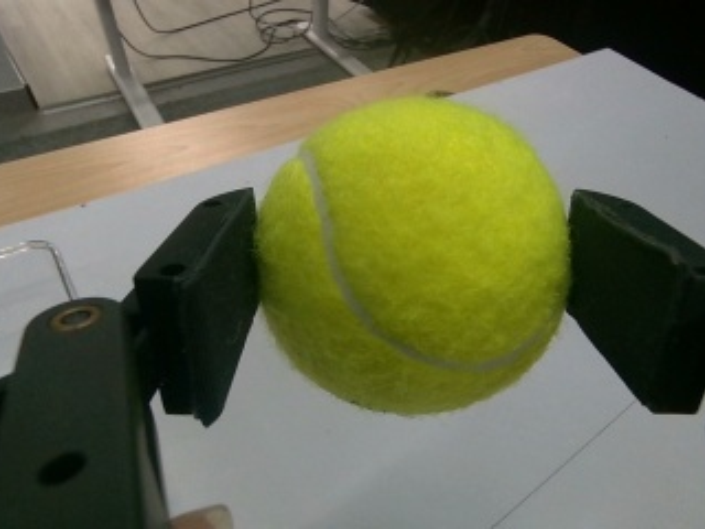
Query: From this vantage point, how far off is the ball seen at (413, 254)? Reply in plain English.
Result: Maybe 3.4in.
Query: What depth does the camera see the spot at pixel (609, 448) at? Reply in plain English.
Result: About 9.3in.
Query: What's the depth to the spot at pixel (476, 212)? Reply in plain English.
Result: Close to 3.5in.
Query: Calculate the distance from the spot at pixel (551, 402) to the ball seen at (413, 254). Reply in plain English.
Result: That's roughly 8.0in.
